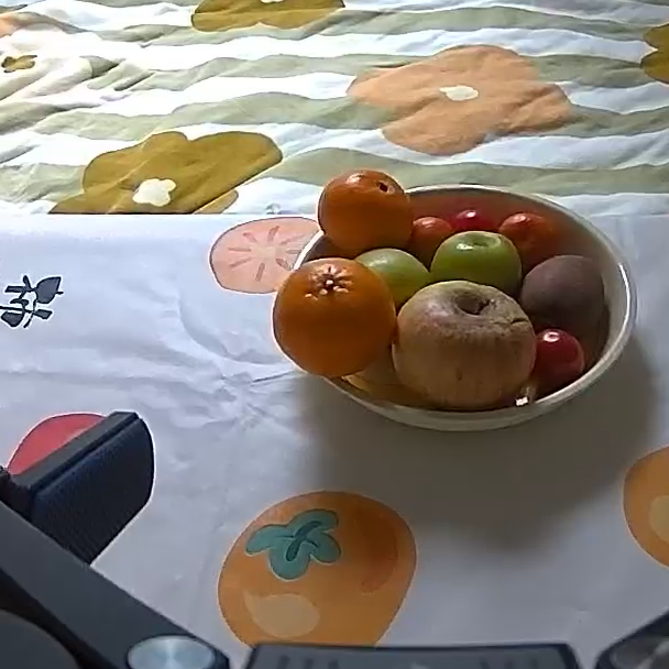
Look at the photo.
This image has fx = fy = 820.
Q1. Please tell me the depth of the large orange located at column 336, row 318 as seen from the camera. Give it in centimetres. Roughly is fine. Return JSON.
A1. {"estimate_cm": 40}

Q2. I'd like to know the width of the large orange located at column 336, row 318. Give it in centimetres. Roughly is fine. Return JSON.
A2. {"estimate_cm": 6}

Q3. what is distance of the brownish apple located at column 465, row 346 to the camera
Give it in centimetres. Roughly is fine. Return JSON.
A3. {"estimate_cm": 39}

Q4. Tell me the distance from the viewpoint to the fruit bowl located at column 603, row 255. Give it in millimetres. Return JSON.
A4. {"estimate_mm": 495}

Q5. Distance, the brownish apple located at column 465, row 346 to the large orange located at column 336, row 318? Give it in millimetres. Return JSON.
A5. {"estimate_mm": 65}

